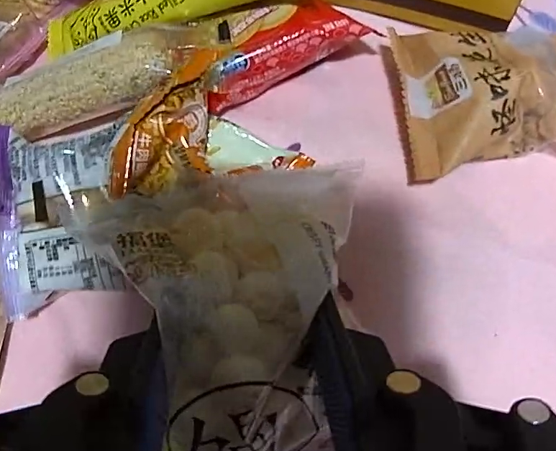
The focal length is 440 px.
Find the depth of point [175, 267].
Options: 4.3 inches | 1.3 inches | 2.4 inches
4.3 inches

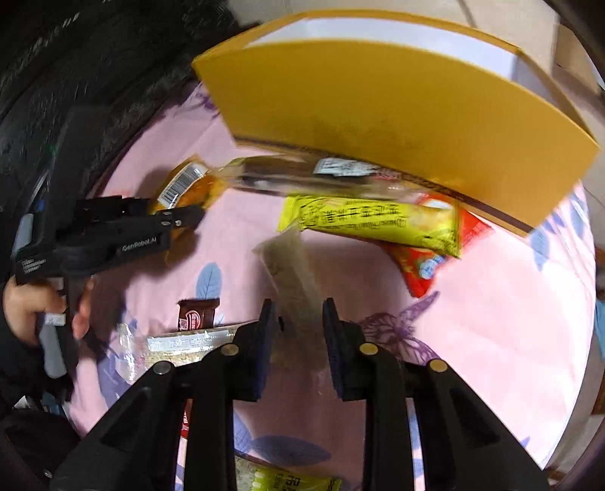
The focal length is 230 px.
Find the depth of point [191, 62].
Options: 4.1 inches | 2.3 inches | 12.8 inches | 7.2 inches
12.8 inches

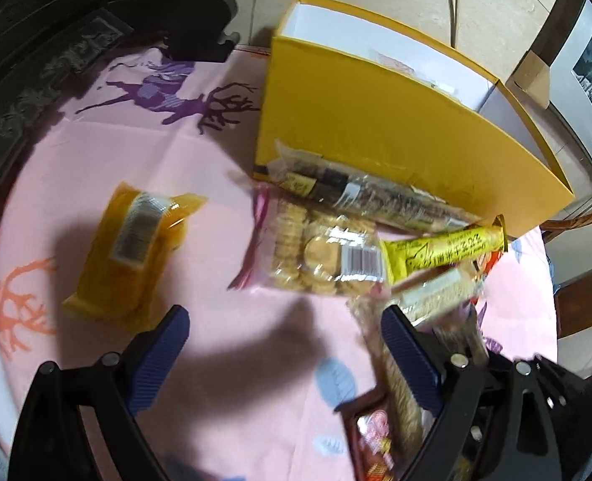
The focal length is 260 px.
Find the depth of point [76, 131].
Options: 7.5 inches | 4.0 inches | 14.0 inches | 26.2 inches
7.5 inches

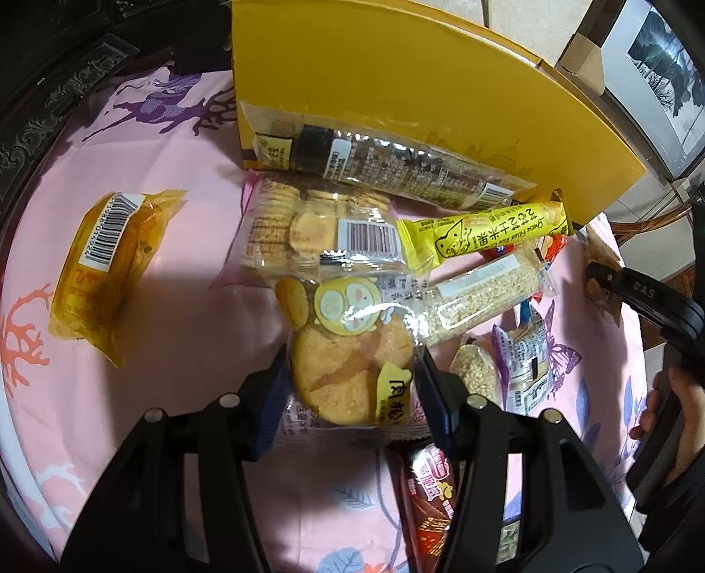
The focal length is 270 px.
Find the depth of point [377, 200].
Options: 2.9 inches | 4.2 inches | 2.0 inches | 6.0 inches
6.0 inches

